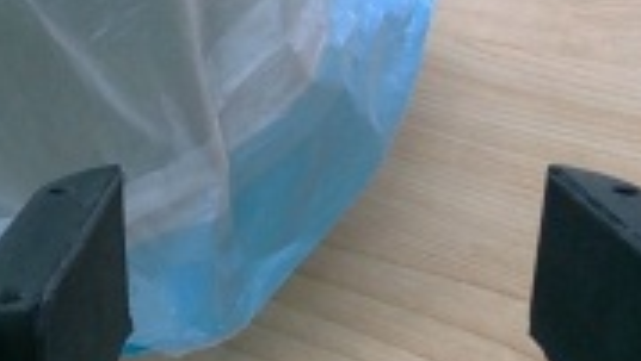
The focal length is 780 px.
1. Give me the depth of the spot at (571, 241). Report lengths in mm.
96 millimeters.
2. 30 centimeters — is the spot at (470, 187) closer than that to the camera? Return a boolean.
True
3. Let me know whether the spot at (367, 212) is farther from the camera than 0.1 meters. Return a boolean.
True
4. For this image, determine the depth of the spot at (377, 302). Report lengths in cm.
19.4 centimeters.
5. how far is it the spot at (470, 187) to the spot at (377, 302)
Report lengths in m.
0.046 meters.
